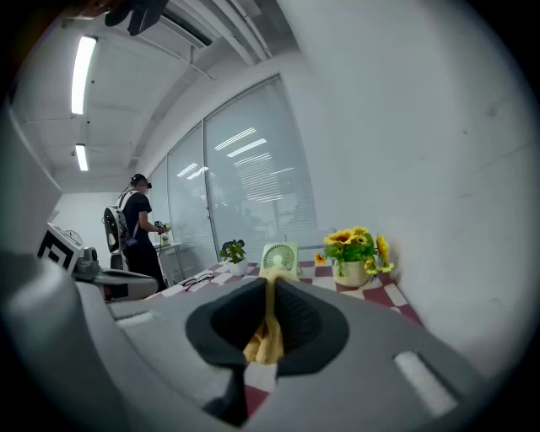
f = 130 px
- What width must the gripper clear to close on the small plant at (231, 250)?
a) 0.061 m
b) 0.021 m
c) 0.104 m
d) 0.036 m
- c)
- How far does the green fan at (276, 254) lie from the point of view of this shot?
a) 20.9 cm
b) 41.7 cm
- b)
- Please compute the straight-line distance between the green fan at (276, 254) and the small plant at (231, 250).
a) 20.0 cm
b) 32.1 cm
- a)
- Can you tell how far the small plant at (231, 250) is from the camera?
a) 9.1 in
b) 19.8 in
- b)
